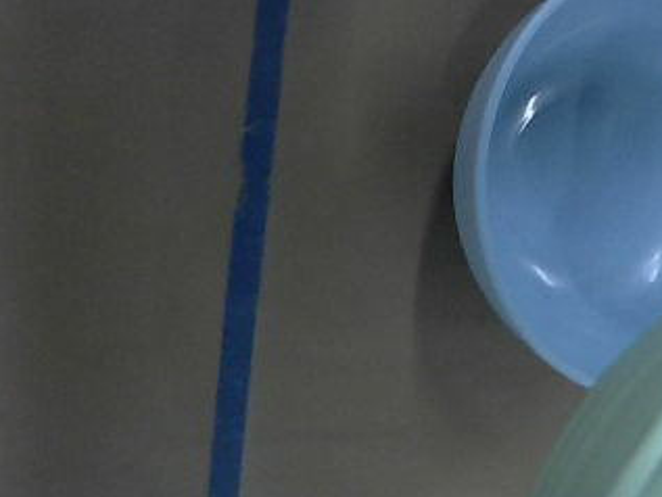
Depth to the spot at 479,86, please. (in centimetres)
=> 28.2cm
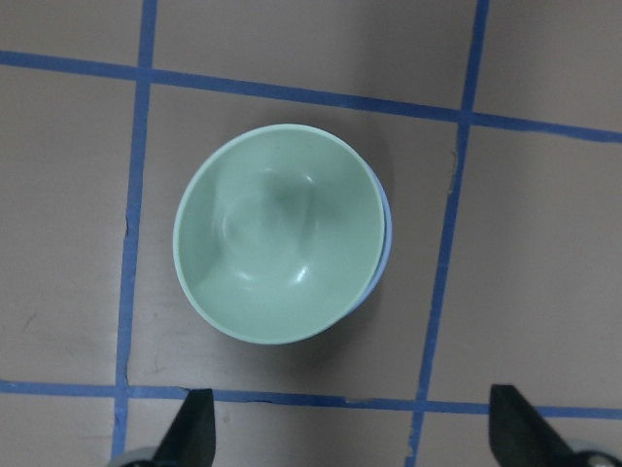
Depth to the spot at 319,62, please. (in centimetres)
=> 38.4cm
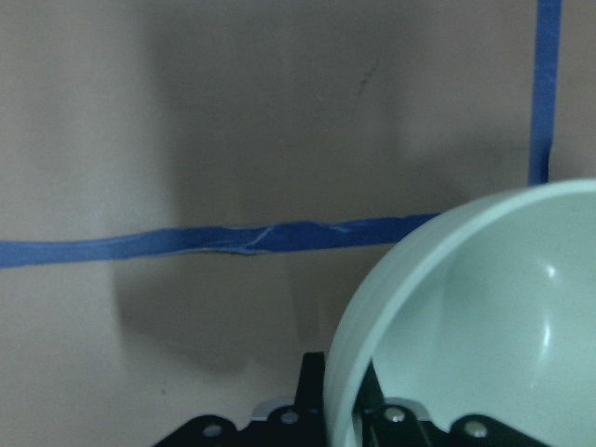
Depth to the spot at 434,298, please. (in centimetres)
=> 15.6cm
